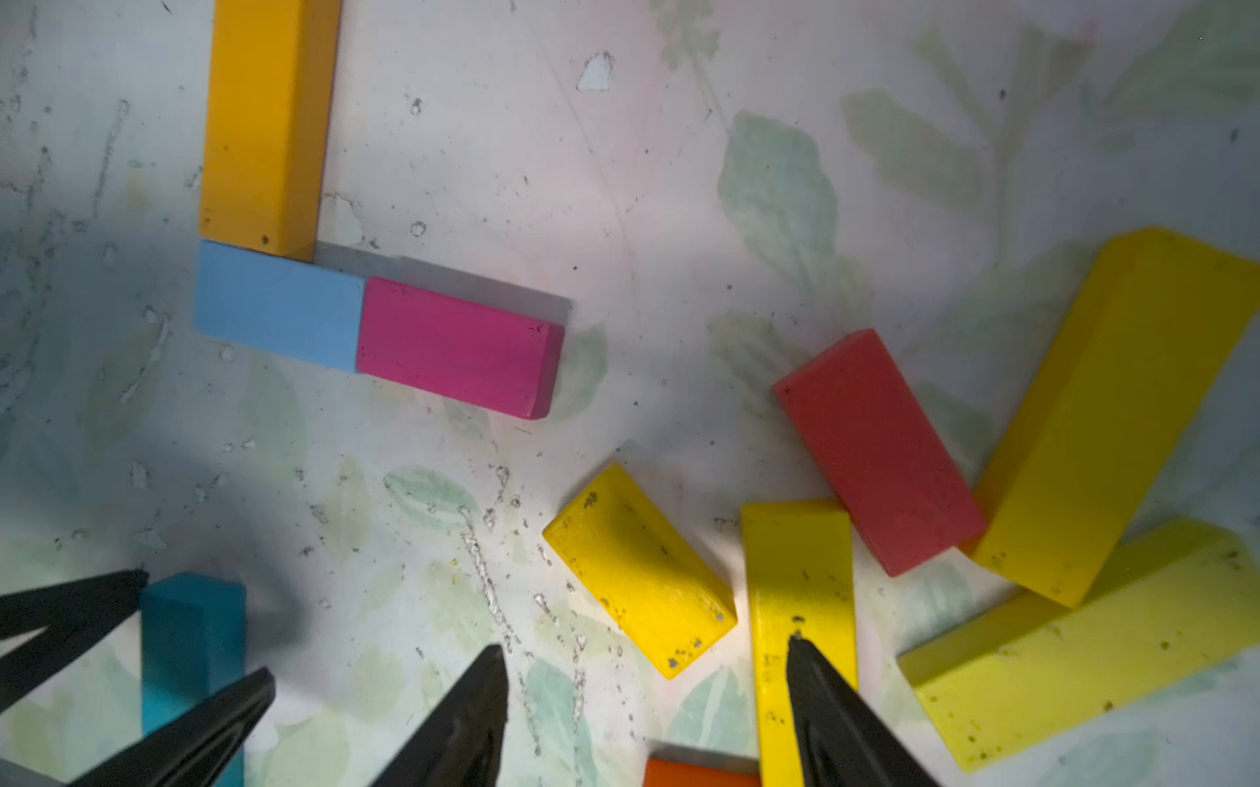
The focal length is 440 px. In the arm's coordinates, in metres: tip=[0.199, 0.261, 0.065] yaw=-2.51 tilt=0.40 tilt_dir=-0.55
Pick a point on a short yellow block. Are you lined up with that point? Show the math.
Short yellow block: at (638, 569)
Spot straight below the gripper: (656, 567)
Offset right in the image: about -0.006 m
Offset up in the image: about -0.001 m
Image right, in the arm's axes = (cos(yaw), sin(yaw)) = (cos(-2.51), sin(-2.51)) = (-0.807, -0.590)
Image up, in the arm's axes = (-sin(yaw), cos(yaw)) = (0.590, -0.807)
Move = offset right * image right + offset up * image up = -0.006 * (-0.807, -0.590) + (-0.001) * (0.590, -0.807) = (0.004, 0.004) m
New position = tip + move = (0.199, 0.261) + (0.004, 0.004) = (0.203, 0.265) m
Distance to move = sqrt(0.004^2 + 0.004^2) = 0.006 m
Lined up (within 0.02 m)? 0.006 < 0.02, so yes
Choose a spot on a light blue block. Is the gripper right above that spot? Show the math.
Light blue block: at (281, 307)
Spot straight below the gripper: (656, 567)
Offset right in the image: about -0.122 m
Offset up in the image: about 0.073 m
Image right, in the arm's axes = (cos(yaw), sin(yaw)) = (cos(-2.51), sin(-2.51)) = (-0.807, -0.590)
Image up, in the arm's axes = (-sin(yaw), cos(yaw)) = (0.590, -0.807)
Move = offset right * image right + offset up * image up = -0.122 * (-0.807, -0.590) + 0.073 * (0.590, -0.807) = (0.142, 0.013) m
New position = tip + move = (0.199, 0.261) + (0.142, 0.013) = (0.341, 0.274) m
Distance to move = sqrt(0.142^2 + 0.013^2) = 0.143 m
Lined up (within 0.02 m)? 0.143 >= 0.02, so no
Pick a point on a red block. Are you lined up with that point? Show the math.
Red block: at (879, 450)
Spot straight below the gripper: (656, 567)
Offset right in the image: about 0.061 m
Offset up in the image: about 0.036 m
Image right, in the arm's axes = (cos(yaw), sin(yaw)) = (cos(-2.51), sin(-2.51)) = (-0.807, -0.590)
Image up, in the arm's axes = (-sin(yaw), cos(yaw)) = (0.590, -0.807)
Move = offset right * image right + offset up * image up = 0.061 * (-0.807, -0.590) + 0.036 * (0.590, -0.807) = (-0.028, -0.065) m
New position = tip + move = (0.199, 0.261) + (-0.028, -0.065) = (0.171, 0.196) m
Distance to move = sqrt((-0.028)^2 + (-0.065)^2) = 0.071 m
Lined up (within 0.02 m)? 0.071 >= 0.02, so no
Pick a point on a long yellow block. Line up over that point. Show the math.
Long yellow block: at (798, 572)
Spot straight below the gripper: (656, 567)
Offset right in the image: about 0.042 m
Offset up in the image: about 0.002 m
Image right, in the arm's axes = (cos(yaw), sin(yaw)) = (cos(-2.51), sin(-2.51)) = (-0.807, -0.590)
Image up, in the arm's axes = (-sin(yaw), cos(yaw)) = (0.590, -0.807)
Move = offset right * image right + offset up * image up = 0.042 * (-0.807, -0.590) + 0.002 * (0.590, -0.807) = (-0.033, -0.026) m
New position = tip + move = (0.199, 0.261) + (-0.033, -0.026) = (0.166, 0.235) m
Distance to move = sqrt((-0.033)^2 + (-0.026)^2) = 0.042 m
Lined up before the move (within 0.02 m)? 0.042 >= 0.02, so no
